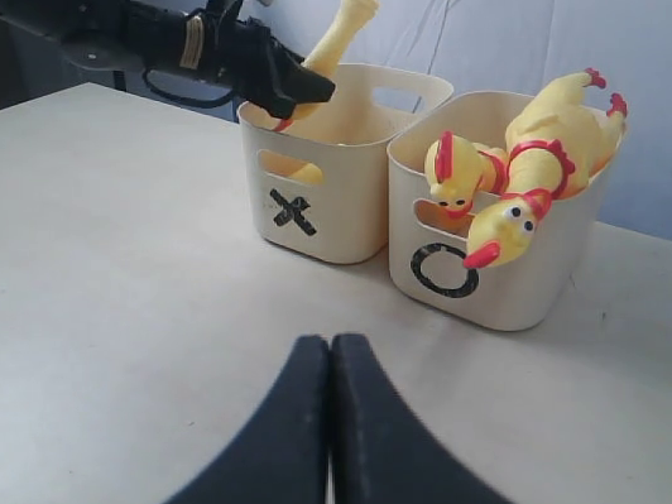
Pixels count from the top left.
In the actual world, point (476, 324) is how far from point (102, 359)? Best guess: 33.2 cm.
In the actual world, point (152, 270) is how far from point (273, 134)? Best guess: 19.6 cm.
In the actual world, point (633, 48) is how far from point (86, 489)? Best guess: 74.2 cm.
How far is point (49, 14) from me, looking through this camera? Approximately 43.4 cm.
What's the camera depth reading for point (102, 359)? Estimated at 54.2 cm.
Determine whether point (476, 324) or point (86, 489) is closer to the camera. I'd say point (86, 489).
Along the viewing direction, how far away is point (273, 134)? Point (273, 134) sits about 59.6 cm away.
